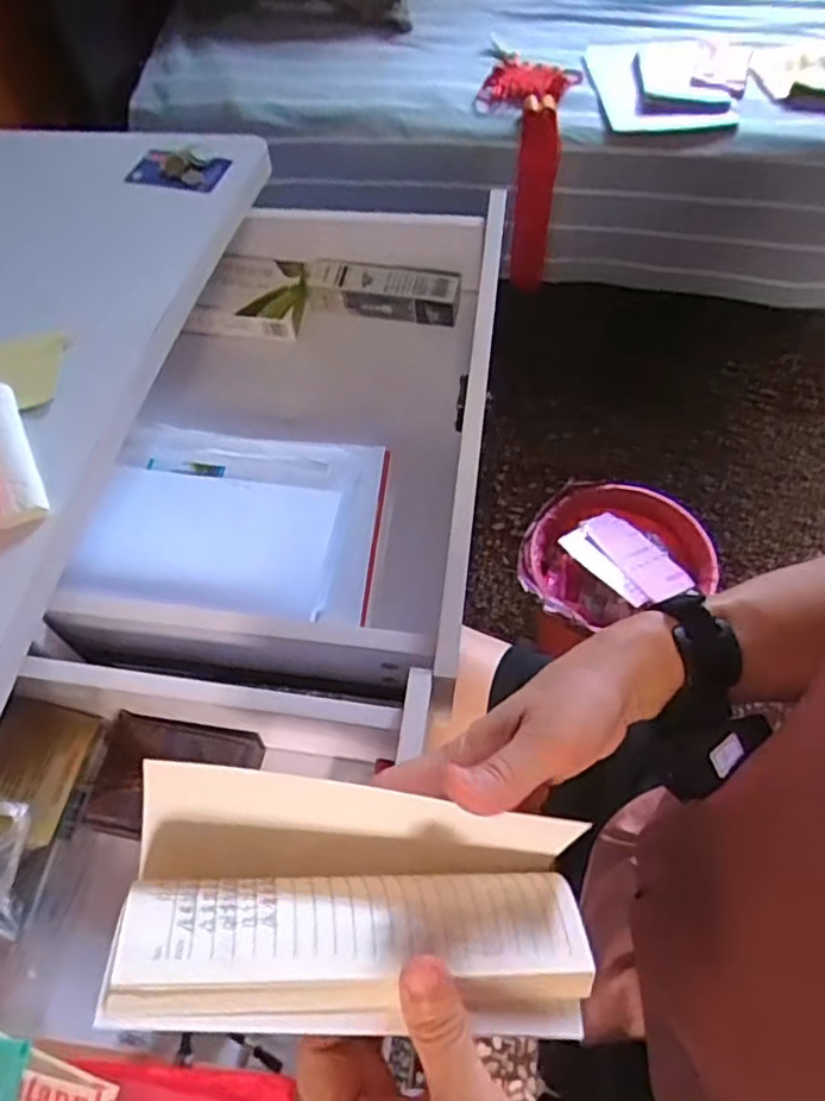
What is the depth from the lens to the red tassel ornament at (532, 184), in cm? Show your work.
Edges: (557, 66), (514, 285)
Physical size across the view ≈ 38.4 cm
Size in pixels = √((557 - 514)² + (285 - 66)²) = 223 px
Focal length ≈ 700 px
Depth = focal length × physical size / size in pixels = 700 × 38.4 / 223 = 120.5 cm
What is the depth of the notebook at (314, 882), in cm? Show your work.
Edges: (119, 912), (594, 961)
Physical size across the view ≈ 21.2 cm
Size in pixels = √((594 - 119)² + (961 - 912)²) = 478 px
Depth = focal length × physical size / size in pixels = 700 × 21.2 / 478 = 31.0 cm
